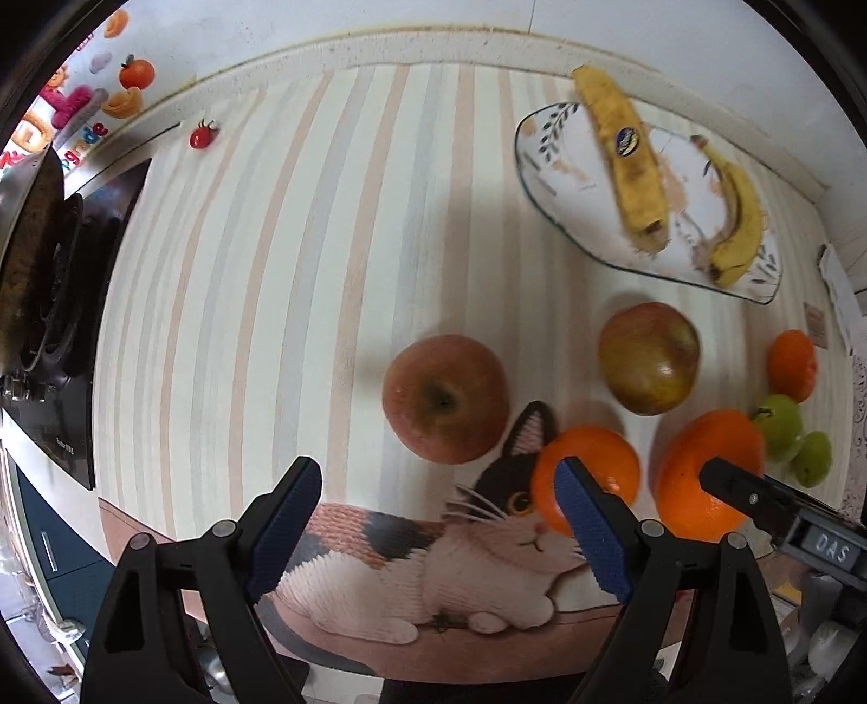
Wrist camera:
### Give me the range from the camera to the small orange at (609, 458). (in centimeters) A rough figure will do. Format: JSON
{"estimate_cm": 15}

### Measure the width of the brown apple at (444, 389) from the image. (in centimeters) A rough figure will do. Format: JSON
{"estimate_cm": 6}

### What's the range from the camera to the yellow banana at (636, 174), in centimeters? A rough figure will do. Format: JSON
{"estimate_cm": 17}

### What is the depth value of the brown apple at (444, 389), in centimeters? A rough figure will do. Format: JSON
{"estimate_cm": 15}

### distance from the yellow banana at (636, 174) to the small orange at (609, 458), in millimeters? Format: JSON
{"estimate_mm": 188}

